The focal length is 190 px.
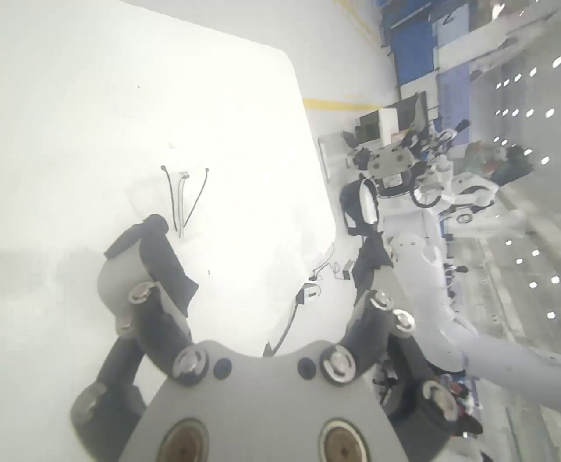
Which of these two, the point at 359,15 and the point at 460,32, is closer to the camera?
the point at 359,15

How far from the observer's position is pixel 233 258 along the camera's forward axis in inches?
14.66

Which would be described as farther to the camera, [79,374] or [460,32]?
[460,32]

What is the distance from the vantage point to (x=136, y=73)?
26.9 cm

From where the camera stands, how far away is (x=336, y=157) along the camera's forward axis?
93.25 inches

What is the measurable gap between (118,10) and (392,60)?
21.280 ft

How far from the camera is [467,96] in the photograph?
14.092ft

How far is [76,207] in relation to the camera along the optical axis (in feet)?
0.71

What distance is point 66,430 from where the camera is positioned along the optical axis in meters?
0.20

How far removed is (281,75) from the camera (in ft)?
1.72

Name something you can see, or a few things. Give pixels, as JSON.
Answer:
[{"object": "ties", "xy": [182, 202]}]

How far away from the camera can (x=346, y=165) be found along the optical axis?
2.58 m

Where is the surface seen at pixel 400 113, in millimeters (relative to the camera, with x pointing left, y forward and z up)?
(-1587, 2378, 1407)

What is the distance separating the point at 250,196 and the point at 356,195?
2.10 m

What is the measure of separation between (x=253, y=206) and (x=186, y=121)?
0.19 metres

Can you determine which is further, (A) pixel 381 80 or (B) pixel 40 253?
(A) pixel 381 80

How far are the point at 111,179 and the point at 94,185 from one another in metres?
0.02

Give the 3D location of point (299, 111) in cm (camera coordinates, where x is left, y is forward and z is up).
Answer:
(-8.8, 58.4, 35.2)
